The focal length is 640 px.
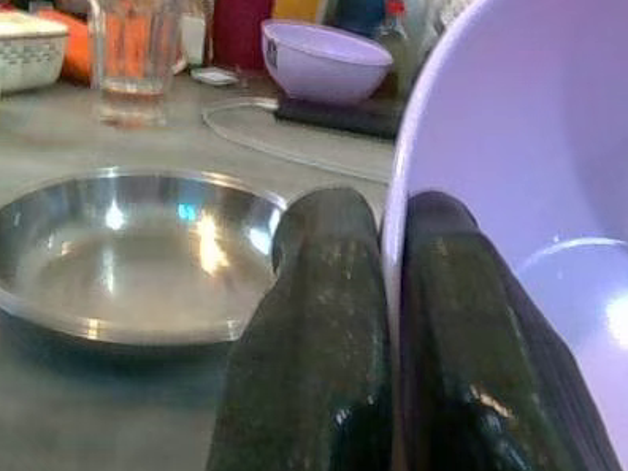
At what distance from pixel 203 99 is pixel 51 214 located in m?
0.34

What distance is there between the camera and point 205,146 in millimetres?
492

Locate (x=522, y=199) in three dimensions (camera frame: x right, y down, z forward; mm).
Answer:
(44, -8, 136)

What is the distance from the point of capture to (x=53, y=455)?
0.664 feet

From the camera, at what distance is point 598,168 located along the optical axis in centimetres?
14.0

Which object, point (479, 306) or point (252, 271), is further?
point (252, 271)

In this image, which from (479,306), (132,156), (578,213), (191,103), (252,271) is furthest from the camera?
(191,103)

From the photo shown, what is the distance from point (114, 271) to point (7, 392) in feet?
0.27

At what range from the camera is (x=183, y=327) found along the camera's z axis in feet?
0.87

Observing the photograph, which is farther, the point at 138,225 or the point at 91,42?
the point at 91,42

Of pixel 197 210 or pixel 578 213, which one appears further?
pixel 197 210

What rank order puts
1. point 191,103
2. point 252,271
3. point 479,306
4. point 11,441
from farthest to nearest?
point 191,103 > point 252,271 > point 11,441 > point 479,306

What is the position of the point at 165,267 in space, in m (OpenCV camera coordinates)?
(-0.070, 0.014, 0.305)

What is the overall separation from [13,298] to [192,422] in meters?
0.08

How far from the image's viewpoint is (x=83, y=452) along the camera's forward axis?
0.673 feet

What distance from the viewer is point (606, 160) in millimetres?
140

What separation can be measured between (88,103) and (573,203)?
1.620 feet

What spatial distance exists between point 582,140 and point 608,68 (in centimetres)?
1.6

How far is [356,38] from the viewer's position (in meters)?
0.70

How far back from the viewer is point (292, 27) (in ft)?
2.27

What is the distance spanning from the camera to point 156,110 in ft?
1.72

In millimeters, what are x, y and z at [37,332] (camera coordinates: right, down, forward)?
(-99, 34, 232)

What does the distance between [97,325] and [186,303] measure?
61 millimetres
